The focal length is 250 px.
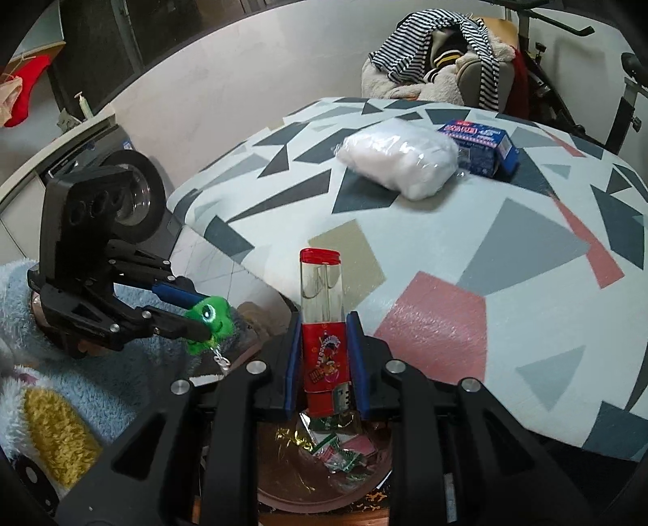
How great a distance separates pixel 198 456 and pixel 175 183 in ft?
5.057

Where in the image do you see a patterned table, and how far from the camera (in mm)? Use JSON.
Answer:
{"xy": [506, 250], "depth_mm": 164}

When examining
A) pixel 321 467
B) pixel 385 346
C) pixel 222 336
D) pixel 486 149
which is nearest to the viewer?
pixel 385 346

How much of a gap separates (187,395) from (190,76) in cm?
137.1

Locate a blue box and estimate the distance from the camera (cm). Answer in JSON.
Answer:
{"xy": [482, 143], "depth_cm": 21.5}

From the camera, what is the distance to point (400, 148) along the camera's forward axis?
0.204m

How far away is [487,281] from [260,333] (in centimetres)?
58.9

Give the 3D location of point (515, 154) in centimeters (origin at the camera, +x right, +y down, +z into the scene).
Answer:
(24.4, -13.5, 22.8)

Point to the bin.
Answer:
(324, 481)

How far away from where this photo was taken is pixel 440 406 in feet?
0.206

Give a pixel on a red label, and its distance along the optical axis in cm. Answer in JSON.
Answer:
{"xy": [325, 357], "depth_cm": 10.8}

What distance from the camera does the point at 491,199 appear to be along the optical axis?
20.8 centimetres

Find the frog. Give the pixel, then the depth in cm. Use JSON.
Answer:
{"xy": [211, 317], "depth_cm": 16.8}

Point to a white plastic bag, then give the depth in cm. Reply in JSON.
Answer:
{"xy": [401, 160], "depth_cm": 20.4}

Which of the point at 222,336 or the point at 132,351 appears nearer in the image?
the point at 222,336

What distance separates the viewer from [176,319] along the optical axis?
152mm

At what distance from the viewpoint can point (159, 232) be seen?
3.836 feet

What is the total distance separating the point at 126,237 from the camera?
0.894m

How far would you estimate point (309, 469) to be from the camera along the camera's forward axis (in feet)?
1.202

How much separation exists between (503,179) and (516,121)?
30.3cm

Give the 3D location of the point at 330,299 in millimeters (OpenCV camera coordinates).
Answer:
(3, 19, 119)

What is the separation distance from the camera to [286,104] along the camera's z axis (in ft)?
3.438

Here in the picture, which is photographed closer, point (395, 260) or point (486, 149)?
point (395, 260)
